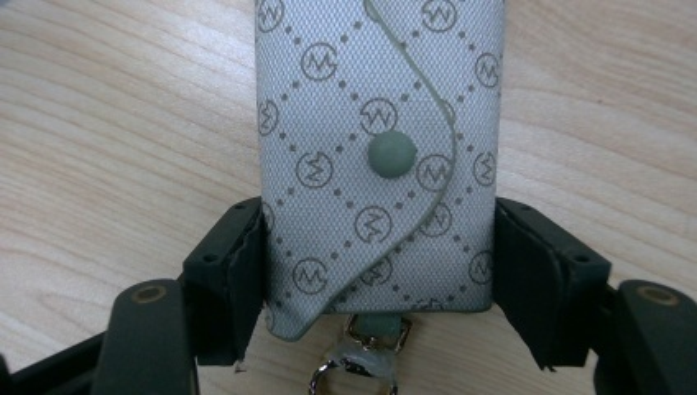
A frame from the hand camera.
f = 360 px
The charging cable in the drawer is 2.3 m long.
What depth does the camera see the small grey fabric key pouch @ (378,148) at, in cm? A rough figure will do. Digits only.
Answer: 7
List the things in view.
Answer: Patterned grey pouch with a metal ring and clasp, black gripper jaws, wooden surface
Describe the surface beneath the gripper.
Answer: Light wood-grain surface
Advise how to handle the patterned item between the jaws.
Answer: Grip it gently by its sides so the soft material isn't crushed, and keep the metal ring from snagging.
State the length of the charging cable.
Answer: The charging cable is 2.3 m long.
